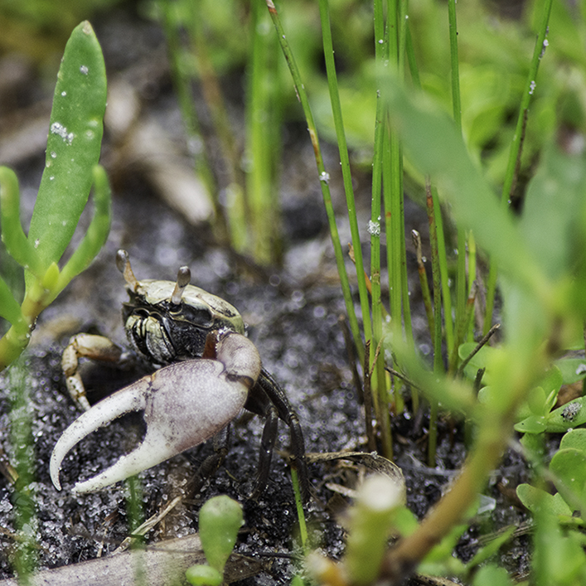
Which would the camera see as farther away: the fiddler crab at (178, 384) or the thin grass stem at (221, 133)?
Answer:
thin grass stem
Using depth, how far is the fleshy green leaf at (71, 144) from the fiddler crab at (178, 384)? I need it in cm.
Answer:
2.7
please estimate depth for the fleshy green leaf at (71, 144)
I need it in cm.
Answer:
9.0
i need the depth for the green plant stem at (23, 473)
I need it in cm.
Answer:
10.1
